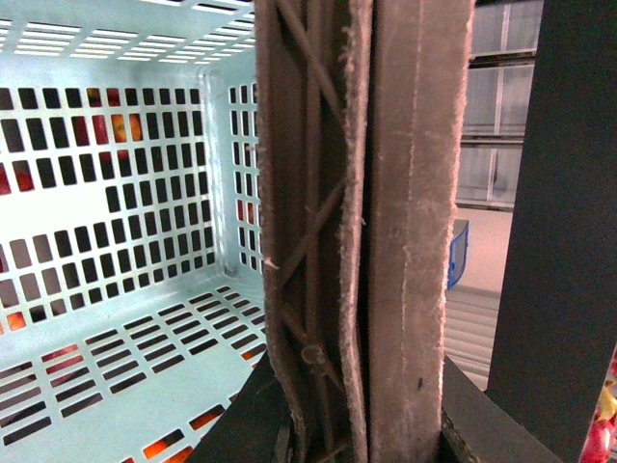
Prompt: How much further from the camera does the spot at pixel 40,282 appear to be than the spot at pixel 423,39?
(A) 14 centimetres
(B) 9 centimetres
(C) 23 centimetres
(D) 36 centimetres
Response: C

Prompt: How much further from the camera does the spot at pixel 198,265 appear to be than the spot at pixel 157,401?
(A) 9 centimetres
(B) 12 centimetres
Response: B

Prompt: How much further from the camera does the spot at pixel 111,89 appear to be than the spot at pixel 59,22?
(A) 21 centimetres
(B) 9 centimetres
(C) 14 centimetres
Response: B

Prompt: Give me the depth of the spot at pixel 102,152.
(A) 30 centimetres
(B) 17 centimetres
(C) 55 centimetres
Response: A

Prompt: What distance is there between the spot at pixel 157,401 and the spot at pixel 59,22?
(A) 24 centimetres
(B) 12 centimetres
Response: A

